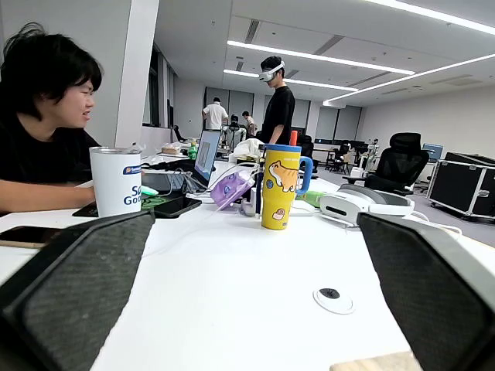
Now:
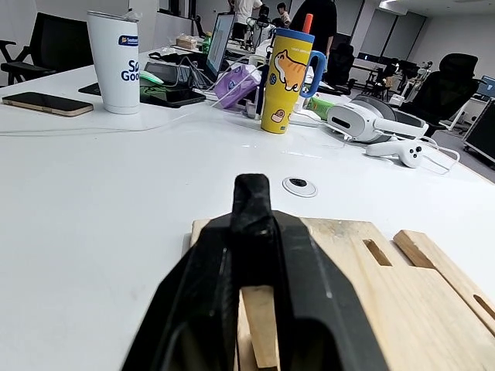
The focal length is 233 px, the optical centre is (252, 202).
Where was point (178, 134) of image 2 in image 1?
[185, 252]
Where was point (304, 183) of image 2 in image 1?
[336, 294]
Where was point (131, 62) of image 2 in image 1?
[134, 188]
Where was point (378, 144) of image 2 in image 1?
hidden
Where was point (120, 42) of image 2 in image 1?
[124, 173]
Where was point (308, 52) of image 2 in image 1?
[298, 159]
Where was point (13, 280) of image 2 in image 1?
out of view
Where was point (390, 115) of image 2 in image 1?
[380, 199]
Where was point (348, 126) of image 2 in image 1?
[344, 213]
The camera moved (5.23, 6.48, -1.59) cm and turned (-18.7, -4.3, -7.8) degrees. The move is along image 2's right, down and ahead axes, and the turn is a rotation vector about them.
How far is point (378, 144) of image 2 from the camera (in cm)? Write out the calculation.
In image 1: hidden, so can't triangulate
Depth by eye ≈ 55.1 cm
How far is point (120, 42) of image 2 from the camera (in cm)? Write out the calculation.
In image 1: (124, 173)
Lens distortion: small
Corrected for the turn = (124, 173) rotated by (18.7, 4.3, 7.8) degrees = (144, 74)
Disparity in y = 74 - 42 = 32 px
Pixels from centre = 74 - 202 = -128 px
Depth = (focal length × move down - pixels from centre × move ahead) / disparity = (233 × 6.48 - (-128) × (-1.59)) / 32 = (1509.84 - 203.52) / 32 = 1306.32 / 32 = 40.8 cm
